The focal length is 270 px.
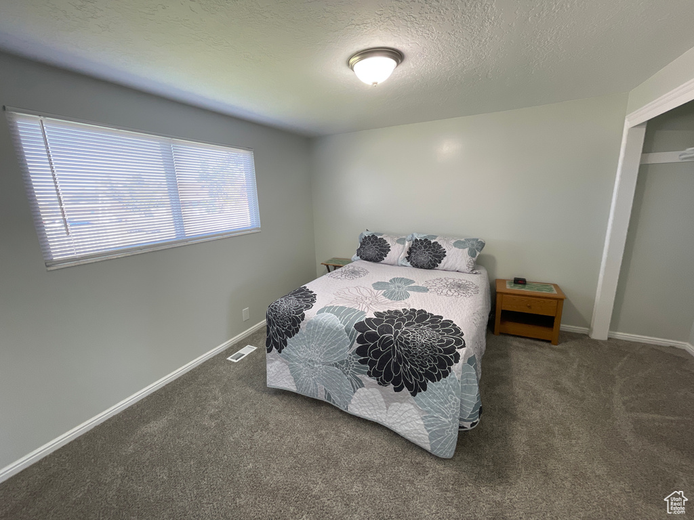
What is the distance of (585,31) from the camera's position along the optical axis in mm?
1316

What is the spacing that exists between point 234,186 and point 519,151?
283 centimetres

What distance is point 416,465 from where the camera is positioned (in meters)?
1.46

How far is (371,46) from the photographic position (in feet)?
4.65

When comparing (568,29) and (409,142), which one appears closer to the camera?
(568,29)

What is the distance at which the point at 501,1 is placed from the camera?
111cm

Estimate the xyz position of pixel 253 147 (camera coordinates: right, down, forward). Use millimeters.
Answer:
(-978, -1169, 2805)

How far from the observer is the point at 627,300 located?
8.21 ft

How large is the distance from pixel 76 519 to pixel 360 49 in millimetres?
2695

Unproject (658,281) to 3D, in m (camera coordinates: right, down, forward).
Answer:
(2.76, 0.19, 2.38)

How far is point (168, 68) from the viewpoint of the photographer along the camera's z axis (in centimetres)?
156

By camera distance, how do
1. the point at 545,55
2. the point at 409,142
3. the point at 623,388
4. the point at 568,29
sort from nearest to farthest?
the point at 568,29 < the point at 545,55 < the point at 623,388 < the point at 409,142

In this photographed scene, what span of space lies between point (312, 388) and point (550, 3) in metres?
2.38

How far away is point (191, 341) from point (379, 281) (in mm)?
1752

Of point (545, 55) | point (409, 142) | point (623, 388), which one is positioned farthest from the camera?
point (409, 142)

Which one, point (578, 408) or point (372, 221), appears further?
point (372, 221)

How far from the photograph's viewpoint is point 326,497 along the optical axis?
4.31 feet

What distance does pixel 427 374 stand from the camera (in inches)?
58.2

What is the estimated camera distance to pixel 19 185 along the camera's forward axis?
144 cm

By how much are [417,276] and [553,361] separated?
4.30 ft

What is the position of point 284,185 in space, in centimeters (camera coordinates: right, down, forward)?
(-76, -91, 329)

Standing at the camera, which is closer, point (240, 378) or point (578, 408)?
point (578, 408)

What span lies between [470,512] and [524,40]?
91.3 inches
